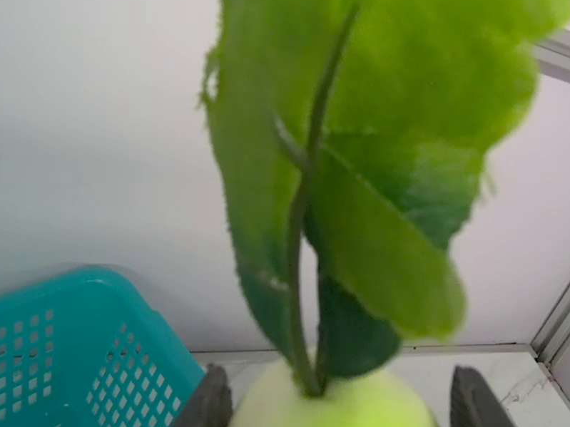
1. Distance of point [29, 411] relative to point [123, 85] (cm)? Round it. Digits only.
25
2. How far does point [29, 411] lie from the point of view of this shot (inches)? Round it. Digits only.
17
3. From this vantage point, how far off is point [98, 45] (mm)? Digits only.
345
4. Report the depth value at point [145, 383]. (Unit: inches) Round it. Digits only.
16
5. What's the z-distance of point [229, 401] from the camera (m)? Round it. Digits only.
0.10
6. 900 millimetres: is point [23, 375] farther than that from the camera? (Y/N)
N
